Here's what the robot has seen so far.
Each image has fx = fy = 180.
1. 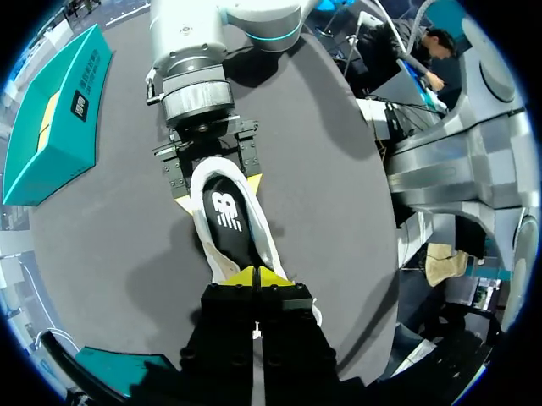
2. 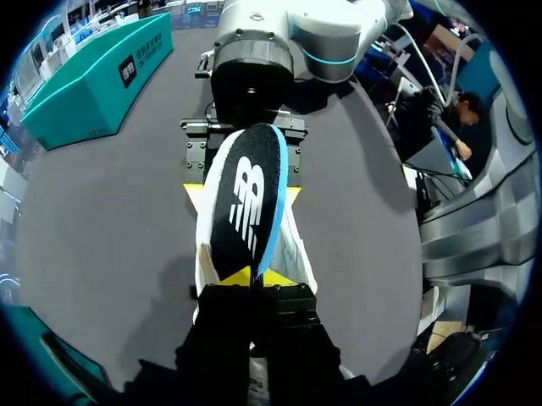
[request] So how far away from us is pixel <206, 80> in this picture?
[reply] 30.0 cm
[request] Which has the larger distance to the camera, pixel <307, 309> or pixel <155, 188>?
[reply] Pixel <155, 188>
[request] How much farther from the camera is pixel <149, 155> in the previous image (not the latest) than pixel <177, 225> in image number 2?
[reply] 5.1 cm
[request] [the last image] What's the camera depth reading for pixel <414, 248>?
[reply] 26.4 cm
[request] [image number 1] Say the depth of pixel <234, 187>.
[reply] 24.1 cm
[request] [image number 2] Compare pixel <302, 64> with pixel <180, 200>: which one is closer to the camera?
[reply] Pixel <180, 200>
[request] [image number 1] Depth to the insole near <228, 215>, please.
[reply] 23.9 cm
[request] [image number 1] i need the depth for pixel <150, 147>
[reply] 25.5 cm
